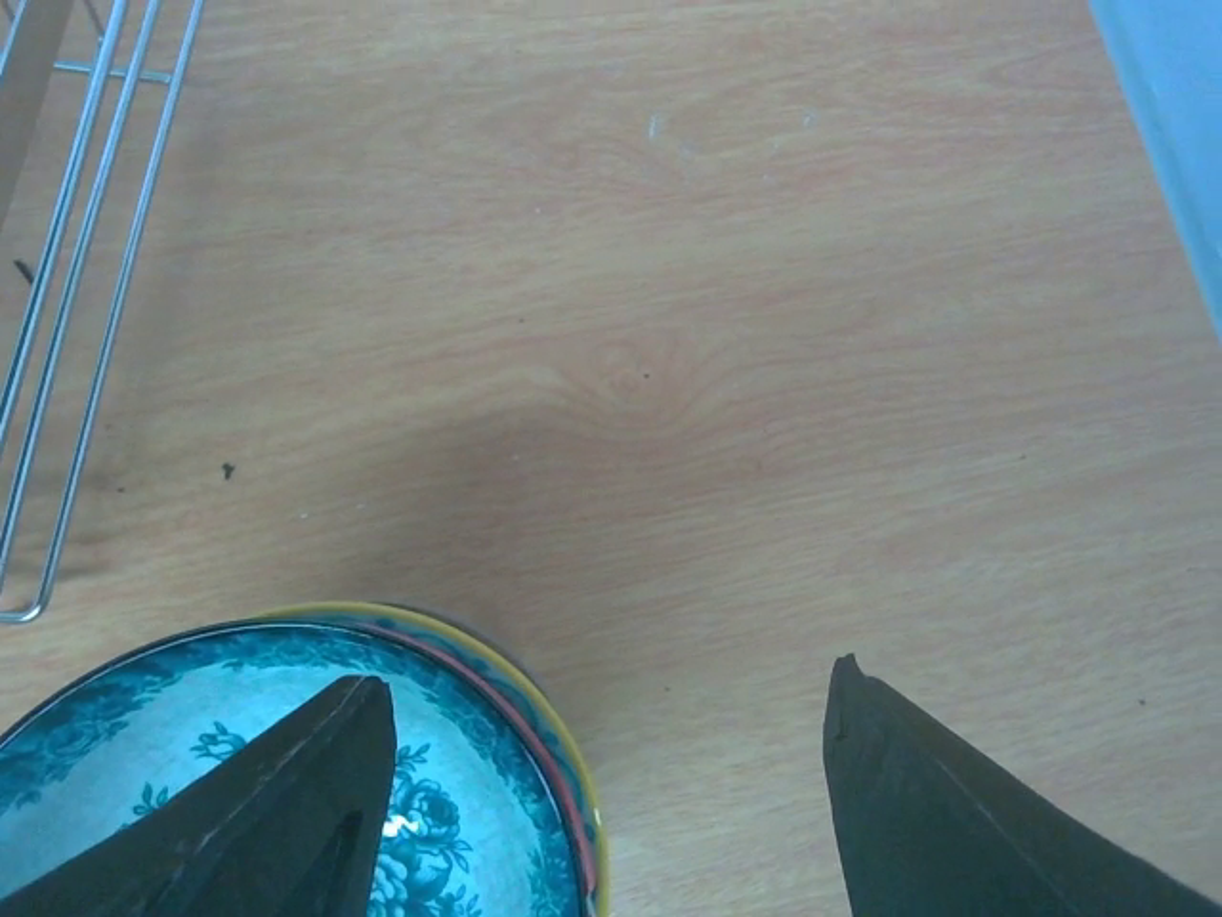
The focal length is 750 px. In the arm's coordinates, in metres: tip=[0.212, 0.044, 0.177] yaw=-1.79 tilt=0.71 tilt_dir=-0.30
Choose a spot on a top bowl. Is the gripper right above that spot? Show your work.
Top bowl: pixel (161, 723)
Spot straight below the gripper: (578, 678)
Gap right in the picture ≈ -0.084 m
Gap up in the picture ≈ -0.005 m
Picture right, in the arm's axes = (cos(yaw), sin(yaw)) = (cos(-1.79), sin(-1.79)) = (-0.217, -0.976)
Picture up, in the arm's axes = (-sin(yaw), cos(yaw)) = (0.976, -0.217)
Move = gap right × picture right + gap up × picture up = -0.084 × (-0.217, -0.976) + (-0.005) × (0.976, -0.217) = (0.013, 0.083) m
Goal = tip + move = (0.212, 0.044) + (0.013, 0.083) = (0.225, 0.127) m
Distance to move = √(0.013² + 0.083²) = 0.084 m
Lined up (within 0.02 m)? 0.084 ≥ 0.02, so no
